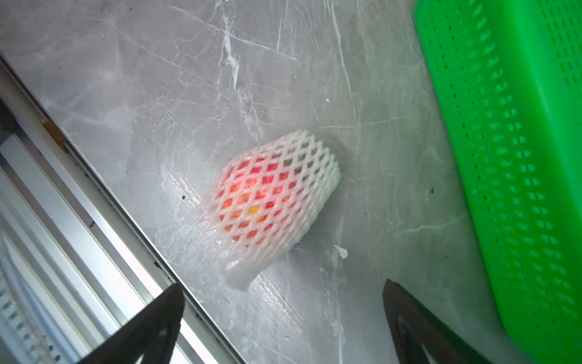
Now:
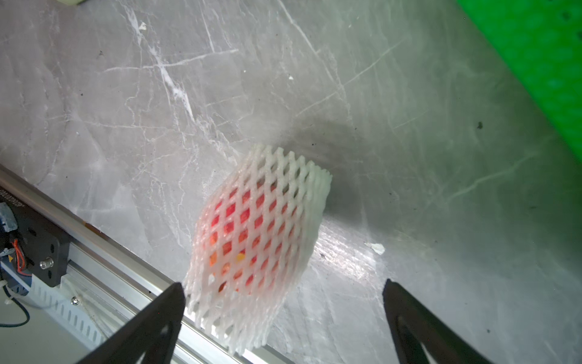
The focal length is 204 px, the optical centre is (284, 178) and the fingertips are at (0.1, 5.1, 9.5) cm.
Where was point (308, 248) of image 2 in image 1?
[301, 231]
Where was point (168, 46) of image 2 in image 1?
[241, 24]
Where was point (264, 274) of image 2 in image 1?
[265, 235]
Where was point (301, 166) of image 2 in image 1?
[331, 161]
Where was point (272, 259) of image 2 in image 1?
[276, 225]
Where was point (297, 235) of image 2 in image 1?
[300, 217]
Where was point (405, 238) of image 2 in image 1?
[364, 251]
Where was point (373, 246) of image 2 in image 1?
[340, 249]
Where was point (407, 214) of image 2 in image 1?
[372, 234]
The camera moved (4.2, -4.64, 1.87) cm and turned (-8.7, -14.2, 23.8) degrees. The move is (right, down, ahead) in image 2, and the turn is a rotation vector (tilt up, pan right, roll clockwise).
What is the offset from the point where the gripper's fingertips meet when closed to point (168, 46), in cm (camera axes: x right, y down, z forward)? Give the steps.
Same point in image 1: (241, 24)
Lens distortion: small, but non-square pixels can throw off triangulation
Depth by eye ~ 16.9 cm
Right of the camera ~ -9.7 cm
Down from the camera ~ -10.1 cm
Offset = (right, down, depth) - fingertips = (-9.7, -10.1, 16.9) - (0.1, 5.1, 9.5) = (-9.8, -15.2, 7.4) cm
Is that point where the fingertips would close? no
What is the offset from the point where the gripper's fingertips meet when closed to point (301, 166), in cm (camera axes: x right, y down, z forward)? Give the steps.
Same point in image 1: (331, 161)
Lens distortion: small
Without the rotation = (331, 161) rotated by (8.7, 14.2, -23.8) degrees = (370, 96)
Disparity in y = 96 - 166 = -70 px
Pixels from centre = 96 - 178 = -82 px
Depth = (focal length * move down - pixels from centre * move ahead) / disparity = (204 * (-4.64) - (-82) * 1.87) / (-70) = (-946.56 - (-153.34)) / (-70) = -793.22 / (-70) = 11.3 cm
Right of the camera = (x - centre x) * depth / focal length = (301 - 284) * 11.3 / 204 = 0.9 cm
Down from the camera = (y - centre y) * depth / focal length = (166 - 178) * 11.3 / 204 = -0.7 cm
Offset = (right, down, depth) - fingertips = (0.9, -0.7, 11.3) - (0.1, 5.1, 9.5) = (0.8, -5.8, 1.8) cm
Is that point where the fingertips would close? no
